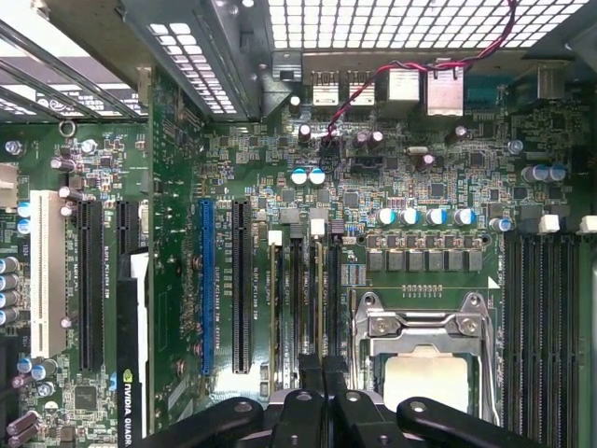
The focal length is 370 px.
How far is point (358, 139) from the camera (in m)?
0.186
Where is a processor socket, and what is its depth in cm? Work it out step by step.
Location: (422, 369)
Opposite edges: (352, 355), (495, 358)
Size in the image = √((495 − 352)² + (358 − 355)²) = 143 px
Actual size ≈ 7.5 cm
Depth = focal length × actual size ÷ size in the image = 370 × 7.5 ÷ 143 = 19.4 cm
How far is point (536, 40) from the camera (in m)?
0.153
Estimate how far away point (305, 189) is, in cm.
19.8
